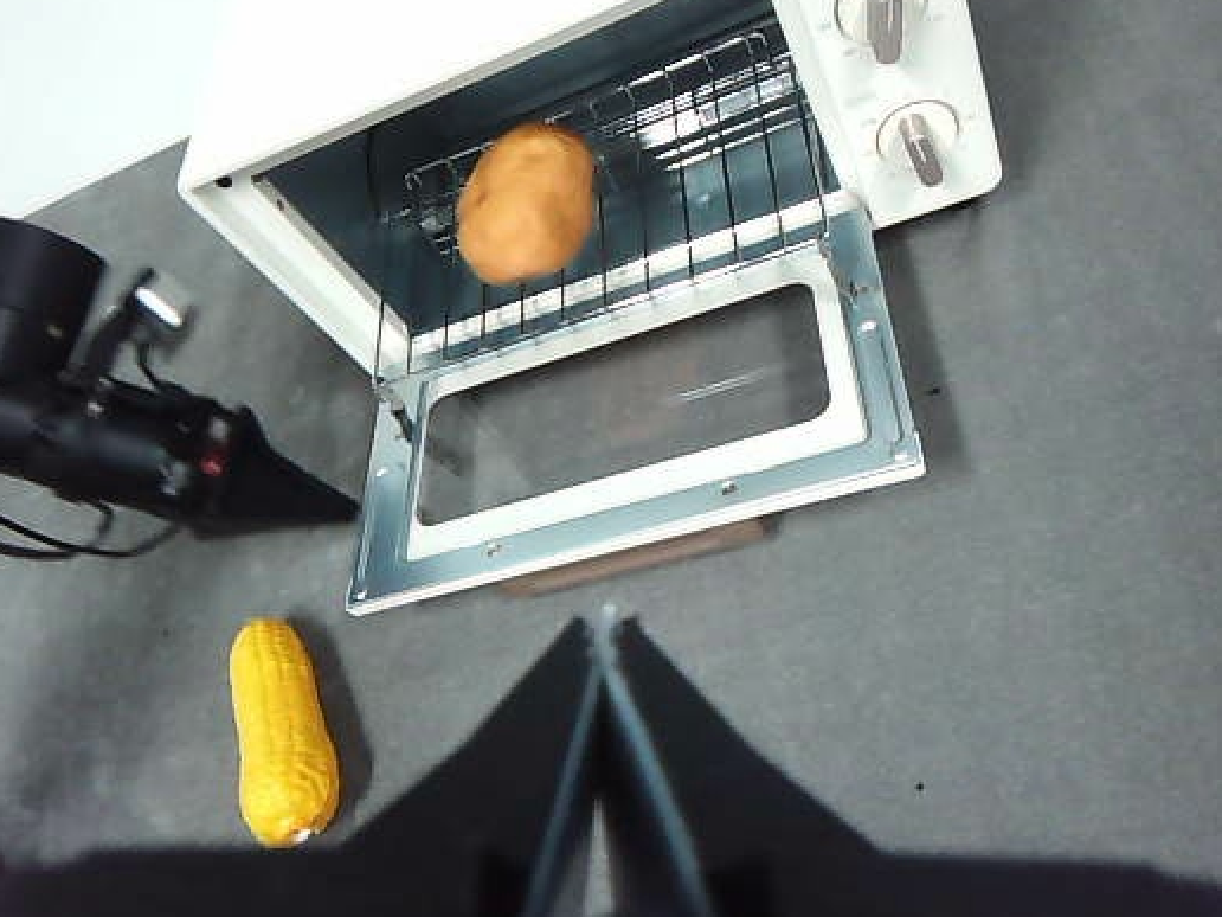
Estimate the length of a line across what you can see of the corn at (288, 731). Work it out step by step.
True span ≈ 4.2 cm
Opposite edges: (237, 735), (324, 729)
Apparent span = √((324 − 237)² + (735 − 729)²) = 87 px
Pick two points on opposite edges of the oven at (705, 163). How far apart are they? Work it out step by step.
True span ≈ 35.7 cm
Opposite edges: (264, 270), (984, 96)
Apparent span = √((984 − 264)² + (270 − 96)²) = 741 px
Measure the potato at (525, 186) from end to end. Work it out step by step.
True span ≈ 7.6 cm
Opposite edges: (525, 124), (525, 278)
Apparent span = 278 − 124 = 154 px
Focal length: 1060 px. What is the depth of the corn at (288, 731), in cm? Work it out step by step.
Depth = focal length × true span / apparent span = 1060 × 4.2 / 87 = 51.2 cm
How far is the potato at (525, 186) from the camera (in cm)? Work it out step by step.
Depth = focal length × true span / apparent span = 1060 × 7.6 / 154 = 52.3 cm
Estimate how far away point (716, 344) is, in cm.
58.6
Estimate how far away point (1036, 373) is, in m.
0.49
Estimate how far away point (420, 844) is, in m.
0.08
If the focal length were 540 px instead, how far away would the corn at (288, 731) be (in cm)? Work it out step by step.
Depth = focal length × true span / apparent span = 540 × 4.2 / 87 = 26.1 cm
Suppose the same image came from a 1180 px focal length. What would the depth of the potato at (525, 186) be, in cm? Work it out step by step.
Depth = focal length × true span / apparent span = 1180 × 7.6 / 154 = 58.2 cm
